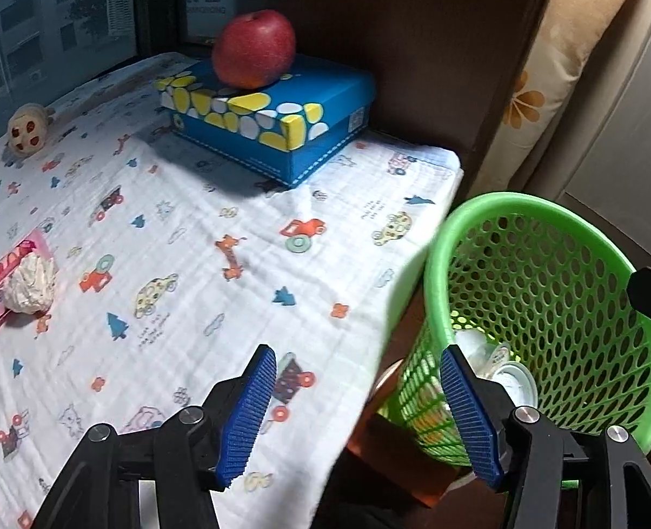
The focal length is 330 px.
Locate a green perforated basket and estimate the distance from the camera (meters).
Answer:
(595, 245), 0.265 meters

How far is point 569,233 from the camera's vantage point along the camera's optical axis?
0.280 meters

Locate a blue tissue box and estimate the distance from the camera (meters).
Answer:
[297, 121], 0.270 meters

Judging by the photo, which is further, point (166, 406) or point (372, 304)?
point (372, 304)

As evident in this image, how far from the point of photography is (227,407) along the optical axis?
8.4cm

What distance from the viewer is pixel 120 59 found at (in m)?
0.562

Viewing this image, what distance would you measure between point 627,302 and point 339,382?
12.17 inches

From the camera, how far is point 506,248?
1.036ft

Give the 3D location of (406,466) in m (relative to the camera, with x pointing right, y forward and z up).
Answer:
(0.111, 0.407, -0.292)

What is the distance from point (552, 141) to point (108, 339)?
0.929 m

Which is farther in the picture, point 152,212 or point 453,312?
point 453,312

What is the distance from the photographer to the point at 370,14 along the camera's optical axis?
0.994ft

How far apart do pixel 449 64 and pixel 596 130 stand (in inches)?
14.23

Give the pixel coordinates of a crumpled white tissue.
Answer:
(31, 283)

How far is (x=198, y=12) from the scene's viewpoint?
0.742 m

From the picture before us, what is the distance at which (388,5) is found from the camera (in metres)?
0.285

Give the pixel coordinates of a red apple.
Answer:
[254, 48]

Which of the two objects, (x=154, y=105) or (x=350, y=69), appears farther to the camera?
(x=154, y=105)

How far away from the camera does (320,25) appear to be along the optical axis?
1.118ft

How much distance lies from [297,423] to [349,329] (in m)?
0.078

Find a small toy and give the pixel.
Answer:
[28,134]

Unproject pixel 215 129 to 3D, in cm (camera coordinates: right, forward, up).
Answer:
(-12.2, 32.9, 14.7)
